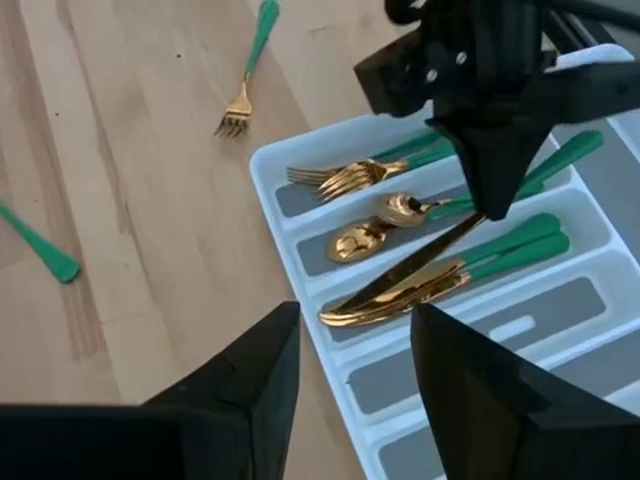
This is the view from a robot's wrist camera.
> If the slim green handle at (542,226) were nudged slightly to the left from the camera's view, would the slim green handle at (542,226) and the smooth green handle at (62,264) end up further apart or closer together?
closer together
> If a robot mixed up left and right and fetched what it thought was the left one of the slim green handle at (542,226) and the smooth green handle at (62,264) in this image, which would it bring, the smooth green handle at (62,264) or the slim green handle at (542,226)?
the slim green handle
